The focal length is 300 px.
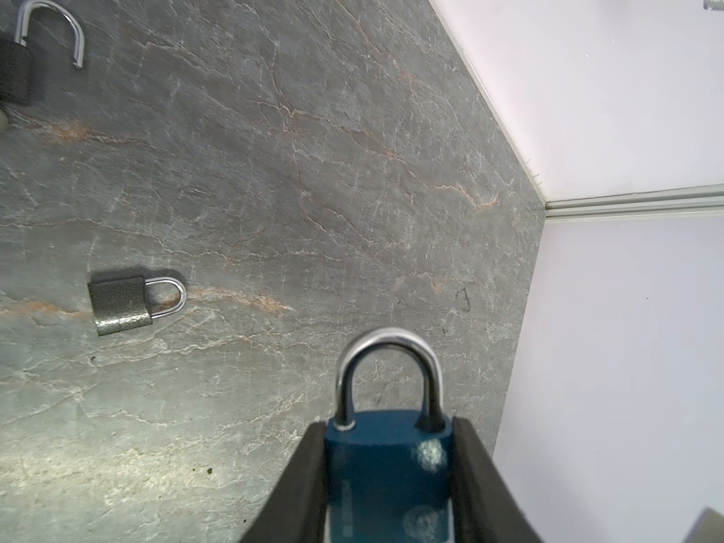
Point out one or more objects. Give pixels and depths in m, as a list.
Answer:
- shut grey padlock [122, 301]: 0.206 m
- silver shackle [388, 341]: 0.088 m
- blue padlock [386, 470]: 0.082 m
- grey stone table [271, 188]: 0.274 m

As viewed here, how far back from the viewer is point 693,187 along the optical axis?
523 mm

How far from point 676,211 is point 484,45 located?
1.573 ft

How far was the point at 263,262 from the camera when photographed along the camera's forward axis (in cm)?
27.4

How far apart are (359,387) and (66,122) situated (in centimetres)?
31.3

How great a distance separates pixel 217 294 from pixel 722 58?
2.084 feet

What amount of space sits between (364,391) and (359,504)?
11.04 inches

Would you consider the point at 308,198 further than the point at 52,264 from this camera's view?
Yes

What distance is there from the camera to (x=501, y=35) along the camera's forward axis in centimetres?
42.4

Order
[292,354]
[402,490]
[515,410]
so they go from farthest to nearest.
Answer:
[515,410] → [292,354] → [402,490]

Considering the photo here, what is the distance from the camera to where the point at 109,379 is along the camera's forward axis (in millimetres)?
215

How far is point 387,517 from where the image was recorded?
0.08 metres

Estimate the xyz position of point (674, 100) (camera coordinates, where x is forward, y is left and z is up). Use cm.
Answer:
(41.2, -45.8, 23.5)

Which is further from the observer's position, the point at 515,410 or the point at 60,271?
the point at 515,410

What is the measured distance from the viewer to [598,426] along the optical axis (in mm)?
514

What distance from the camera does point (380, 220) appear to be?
1.171 feet

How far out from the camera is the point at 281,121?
276 mm

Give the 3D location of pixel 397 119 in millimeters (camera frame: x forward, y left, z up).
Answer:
(365, -44, 173)
